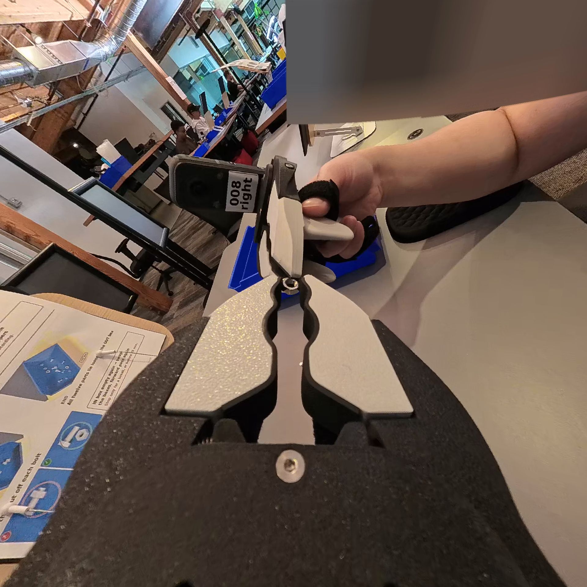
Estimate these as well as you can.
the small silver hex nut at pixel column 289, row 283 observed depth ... 0.14 metres
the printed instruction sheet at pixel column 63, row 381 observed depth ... 0.35 metres
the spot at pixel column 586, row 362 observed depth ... 0.22 metres
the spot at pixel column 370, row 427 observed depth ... 0.06 metres
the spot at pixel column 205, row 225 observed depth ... 4.25 metres
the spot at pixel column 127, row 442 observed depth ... 0.06 metres
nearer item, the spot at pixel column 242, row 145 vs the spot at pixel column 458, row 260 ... The spot at pixel column 458, row 260
